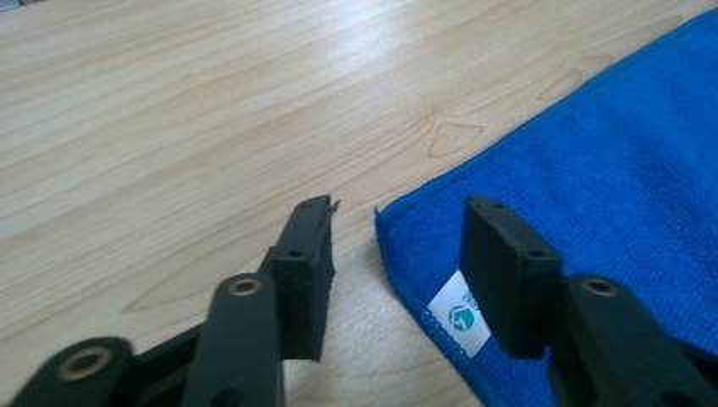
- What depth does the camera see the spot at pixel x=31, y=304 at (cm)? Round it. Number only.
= 12
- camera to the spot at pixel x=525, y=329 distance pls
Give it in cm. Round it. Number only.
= 7
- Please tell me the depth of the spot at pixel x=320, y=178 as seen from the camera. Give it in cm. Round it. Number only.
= 15
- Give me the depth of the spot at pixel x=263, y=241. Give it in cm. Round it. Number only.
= 13
